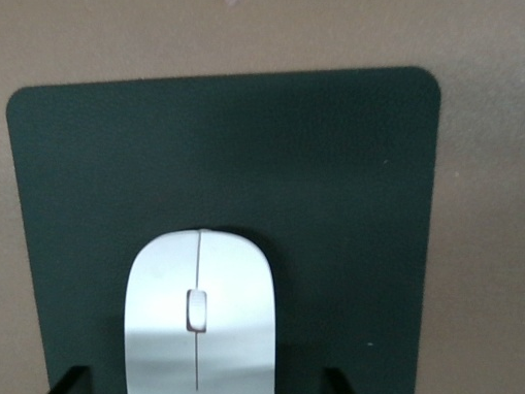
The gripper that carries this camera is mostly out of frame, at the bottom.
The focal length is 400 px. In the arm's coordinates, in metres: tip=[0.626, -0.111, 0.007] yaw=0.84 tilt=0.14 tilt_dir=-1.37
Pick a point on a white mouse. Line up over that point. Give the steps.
White mouse: pixel (198, 349)
Going straight down, the gripper lands at: (206, 390)
Error right in the image ≈ 0.001 m
Error up in the image ≈ 0.026 m
Image right, in the arm's axes = (cos(yaw), sin(yaw)) = (cos(0.84), sin(0.84)) = (0.667, 0.745)
Image up, in the arm's axes = (-sin(yaw), cos(yaw)) = (-0.745, 0.667)
Move = error right × image right + error up × image up = 0.001 × (0.667, 0.745) + 0.026 × (-0.745, 0.667) = (-0.019, 0.018) m
Target = tip + move = (0.626, -0.111) + (-0.019, 0.018) = (0.607, -0.093) m
Distance to move = √((-0.019)² + 0.018²) = 0.026 m
Lined up to begin with (within 0.02 m)? 0.026 ≥ 0.02, so no
